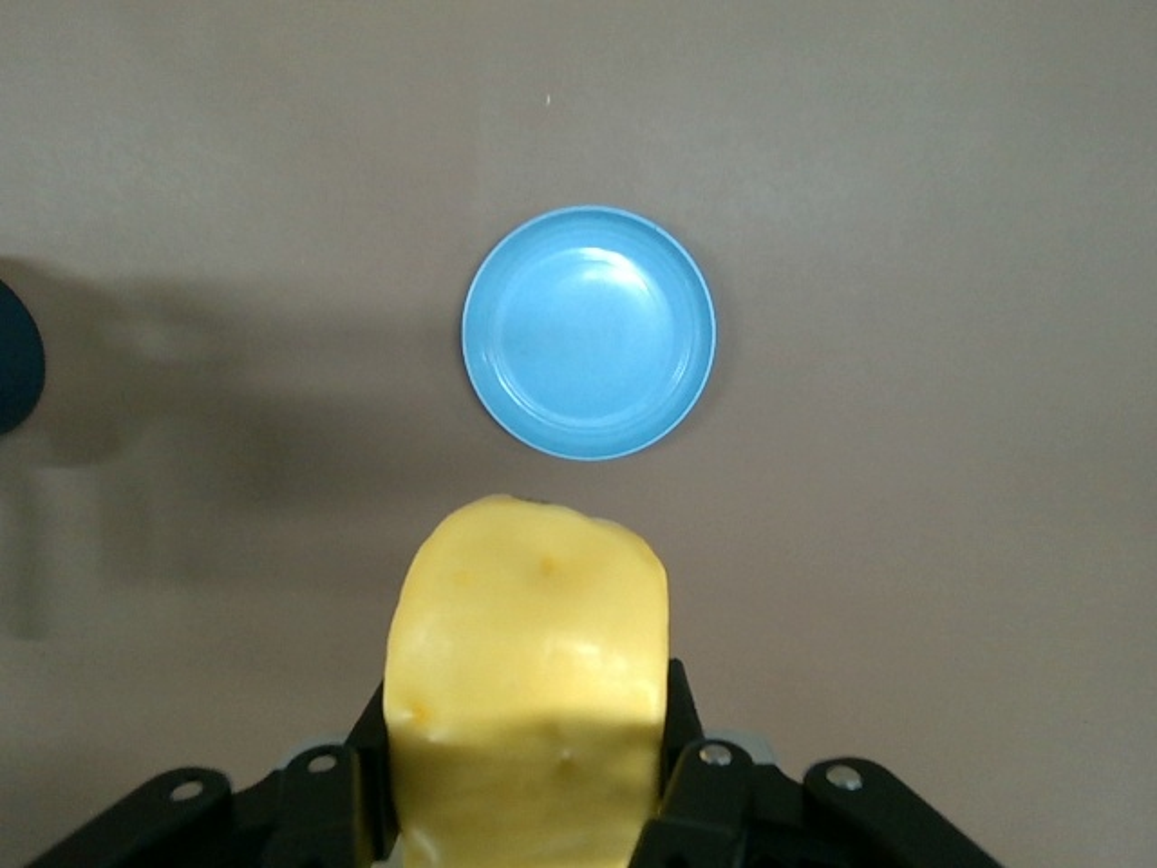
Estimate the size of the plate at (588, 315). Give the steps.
Real span ≈ 19.8 cm
Opposite edges: (589, 207), (589, 460)
Apparent span = 460 − 207 = 253 px
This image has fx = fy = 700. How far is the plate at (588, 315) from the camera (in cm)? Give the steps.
Distance from the camera = focal length × real span / apparent span = 700 × 19.8 / 253 = 54.8 cm
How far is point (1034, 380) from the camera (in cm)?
56.2
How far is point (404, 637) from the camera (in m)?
0.126
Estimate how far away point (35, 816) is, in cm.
70.1
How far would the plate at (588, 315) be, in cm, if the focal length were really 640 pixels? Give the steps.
Distance from the camera = focal length × real span / apparent span = 640 × 19.8 / 253 = 50.1 cm
